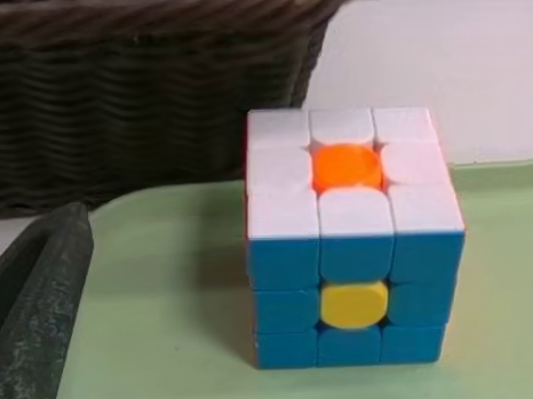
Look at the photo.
> What's the cube's width?
a: 55 millimetres b: 90 millimetres
a
> Depth to the cube, please.
a: 112 millimetres b: 185 millimetres
b
